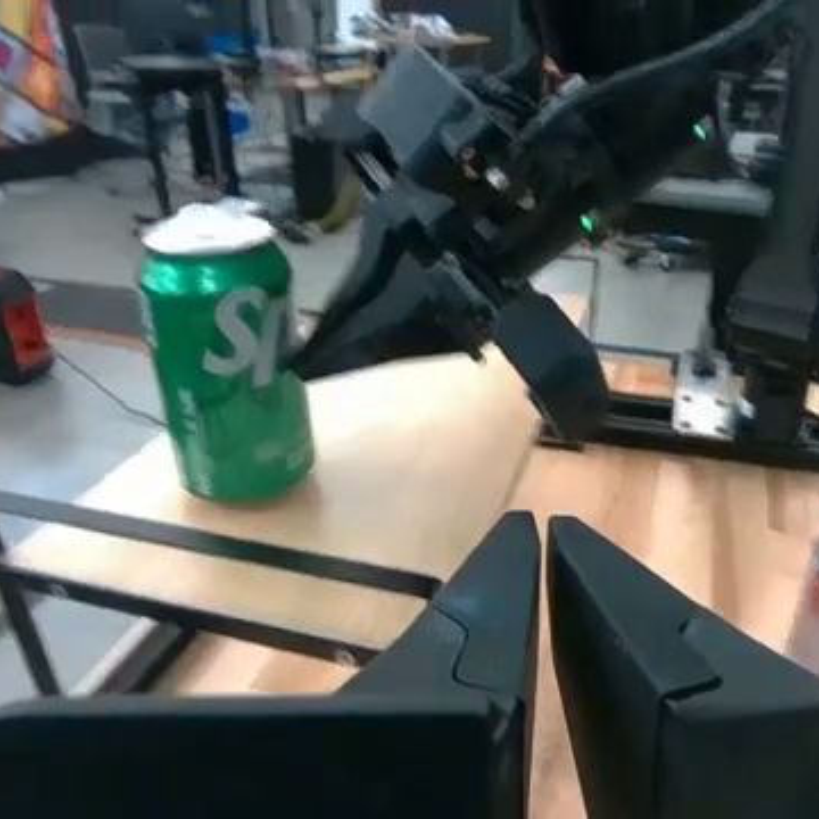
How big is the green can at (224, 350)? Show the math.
Real span ≈ 13.6 cm
Endpoints: (206, 205), (243, 503)
Apparent span = √((243 - 206)² + (503 - 205)²) = 300 px
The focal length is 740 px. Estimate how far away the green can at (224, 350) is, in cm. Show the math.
Distance from the camera = focal length × real span / apparent span = 740 × 13.6 / 300 = 33.5 cm
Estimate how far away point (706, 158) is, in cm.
31.0
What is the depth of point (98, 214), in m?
4.64
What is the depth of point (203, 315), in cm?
29.9
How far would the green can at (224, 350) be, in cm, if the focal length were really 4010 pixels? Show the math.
Distance from the camera = focal length × real span / apparent span = 4010 × 13.6 / 300 = 181.8 cm
